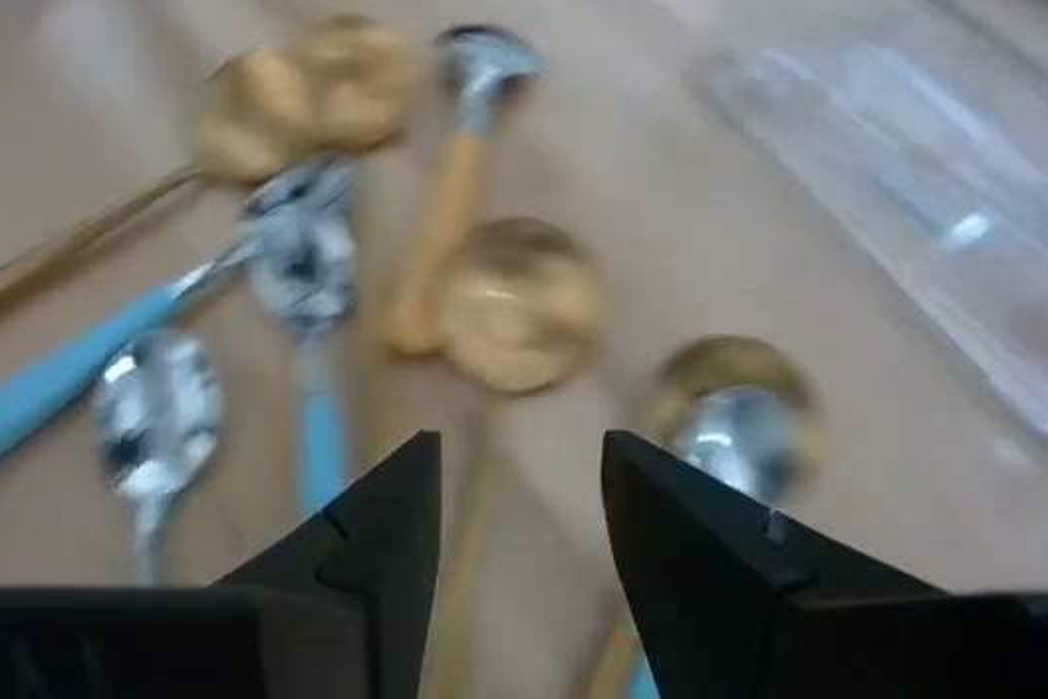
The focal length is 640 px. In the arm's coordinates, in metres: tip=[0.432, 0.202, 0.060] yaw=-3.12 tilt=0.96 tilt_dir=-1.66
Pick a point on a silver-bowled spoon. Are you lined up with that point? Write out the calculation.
Silver-bowled spoon: pixel (157, 402)
Going straight down, the gripper lands at: (463, 556)
Offset right in the picture ≈ -0.080 m
Offset up in the picture ≈ 0.034 m
Picture right, in the arm's axes = (cos(yaw), sin(yaw)) = (cos(-3.12), sin(-3.12)) = (-1.000, -0.022)
Picture up, in the arm's axes = (-sin(yaw), cos(yaw)) = (0.022, -1.000)
Move = offset right * picture right + offset up * picture up = -0.080 * (-1.000, -0.022) + 0.034 * (0.022, -1.000) = (0.081, -0.032) m
Goal = tip + move = (0.432, 0.202) + (0.081, -0.032) = (0.513, 0.170) m
Distance to move = sqrt(0.081^2 + (-0.032)^2) = 0.087 m
Lined up (within 0.02 m)? 0.087 >= 0.02, so no
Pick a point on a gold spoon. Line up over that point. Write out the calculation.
Gold spoon: pixel (266, 122)
Going straight down, the gripper lands at: (463, 556)
Offset right in the picture ≈ -0.068 m
Offset up in the picture ≈ 0.132 m
Picture right, in the arm's axes = (cos(yaw), sin(yaw)) = (cos(-3.12), sin(-3.12)) = (-1.000, -0.022)
Picture up, in the arm's axes = (-sin(yaw), cos(yaw)) = (0.022, -1.000)
Move = offset right * picture right + offset up * picture up = -0.068 * (-1.000, -0.022) + 0.132 * (0.022, -1.000) = (0.071, -0.131) m
Goal = tip + move = (0.432, 0.202) + (0.071, -0.131) = (0.503, 0.071) m
Distance to move = sqrt(0.071^2 + (-0.131)^2) = 0.149 m
Already lined up (within 0.02 m)? 0.149 >= 0.02, so no
